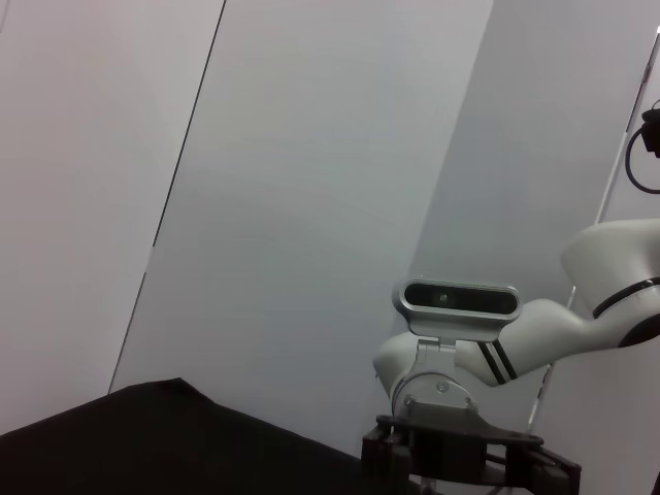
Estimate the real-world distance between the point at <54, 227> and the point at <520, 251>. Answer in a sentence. Taking depth into account, the point at <54, 227> and the point at <520, 251> are 35.9 inches apart.
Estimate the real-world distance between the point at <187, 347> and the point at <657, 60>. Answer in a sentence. Taking depth into account, the point at <187, 347> and the point at <657, 60> are 42.2 inches apart.
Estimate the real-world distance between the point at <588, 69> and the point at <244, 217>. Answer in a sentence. Taking depth into account, the point at <588, 69> and the point at <244, 217> are 31.6 inches apart.
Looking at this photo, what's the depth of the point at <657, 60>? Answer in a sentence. From where the picture was taken, the point at <657, 60> is about 50.1 inches away.
